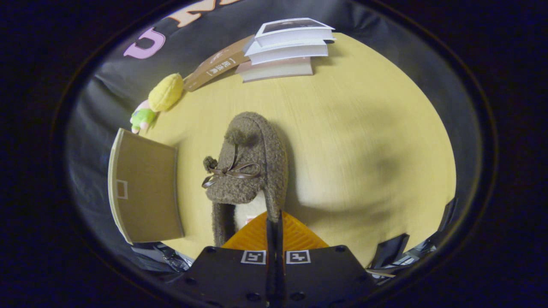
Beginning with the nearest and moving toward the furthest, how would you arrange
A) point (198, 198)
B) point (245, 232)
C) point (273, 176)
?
point (245, 232), point (273, 176), point (198, 198)

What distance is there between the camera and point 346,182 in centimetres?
16.8

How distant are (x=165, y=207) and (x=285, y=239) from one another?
0.973 ft

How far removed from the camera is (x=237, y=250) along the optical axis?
0.07 metres

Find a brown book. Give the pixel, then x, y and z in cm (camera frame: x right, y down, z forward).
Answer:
[216,64], at (-15.8, -28.5, 25.8)

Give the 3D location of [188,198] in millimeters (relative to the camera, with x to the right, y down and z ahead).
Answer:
(-194, 97, 252)

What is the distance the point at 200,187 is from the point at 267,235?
212 millimetres

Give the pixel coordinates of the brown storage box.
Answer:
[145, 192]

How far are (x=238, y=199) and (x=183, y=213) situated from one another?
242 millimetres

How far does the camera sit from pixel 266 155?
146 mm

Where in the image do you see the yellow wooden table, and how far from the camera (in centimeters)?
[364, 128], 17.9 centimeters

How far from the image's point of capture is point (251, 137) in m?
0.15

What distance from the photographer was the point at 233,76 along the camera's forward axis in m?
0.32

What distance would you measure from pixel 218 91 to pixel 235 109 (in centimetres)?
12.6

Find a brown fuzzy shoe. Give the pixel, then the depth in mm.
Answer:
[248, 171], 135 mm

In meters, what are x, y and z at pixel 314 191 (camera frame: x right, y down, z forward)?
(0.050, 0.049, 0.178)

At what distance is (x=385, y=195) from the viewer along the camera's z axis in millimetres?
145

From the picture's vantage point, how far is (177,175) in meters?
0.28

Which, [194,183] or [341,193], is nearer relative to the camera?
[341,193]

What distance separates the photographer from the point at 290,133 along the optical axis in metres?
0.21

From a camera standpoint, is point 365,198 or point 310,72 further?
point 310,72
